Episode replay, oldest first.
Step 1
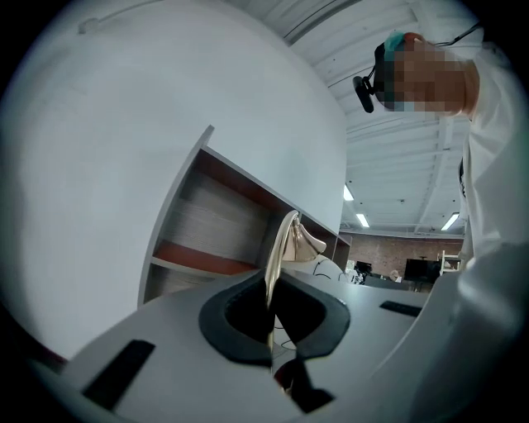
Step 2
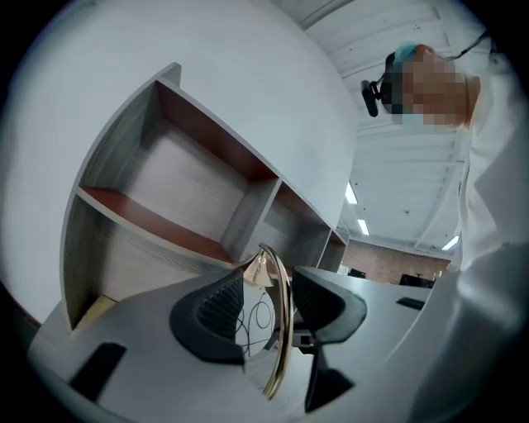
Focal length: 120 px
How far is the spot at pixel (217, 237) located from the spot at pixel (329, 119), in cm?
85.6
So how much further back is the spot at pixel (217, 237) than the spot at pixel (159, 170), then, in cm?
10.1
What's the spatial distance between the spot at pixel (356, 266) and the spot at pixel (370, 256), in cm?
59.5
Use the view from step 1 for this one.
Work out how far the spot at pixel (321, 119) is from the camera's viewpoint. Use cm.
74.3
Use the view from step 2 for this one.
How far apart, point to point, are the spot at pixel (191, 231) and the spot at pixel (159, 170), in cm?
16.9
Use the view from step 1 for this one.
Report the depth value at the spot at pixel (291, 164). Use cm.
53.3
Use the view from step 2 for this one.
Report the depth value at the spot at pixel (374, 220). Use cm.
269.8
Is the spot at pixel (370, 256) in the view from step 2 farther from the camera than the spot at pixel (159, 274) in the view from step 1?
Yes
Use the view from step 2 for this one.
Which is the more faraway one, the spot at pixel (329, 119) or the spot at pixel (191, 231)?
spot at pixel (329, 119)
